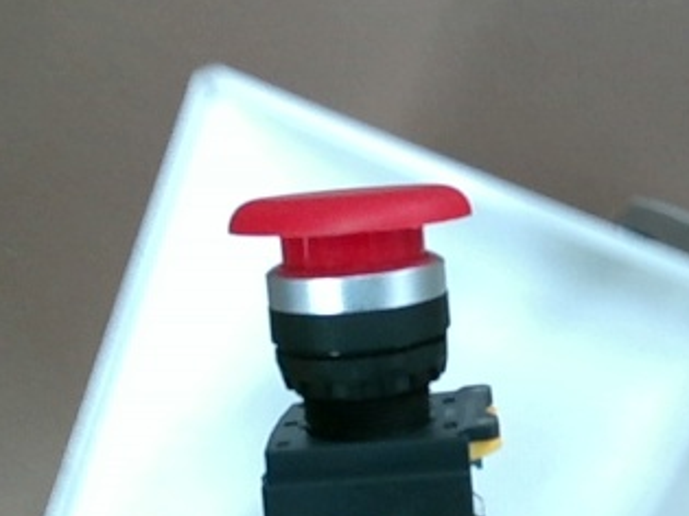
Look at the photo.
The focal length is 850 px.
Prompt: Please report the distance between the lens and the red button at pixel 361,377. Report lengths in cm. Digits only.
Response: 13.4

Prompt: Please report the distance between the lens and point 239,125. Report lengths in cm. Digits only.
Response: 25.5

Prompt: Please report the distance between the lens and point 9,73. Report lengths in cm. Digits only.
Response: 42.0

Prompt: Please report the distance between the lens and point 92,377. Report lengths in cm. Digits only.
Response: 44.4

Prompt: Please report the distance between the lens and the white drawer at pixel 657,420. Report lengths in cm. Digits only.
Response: 25.3

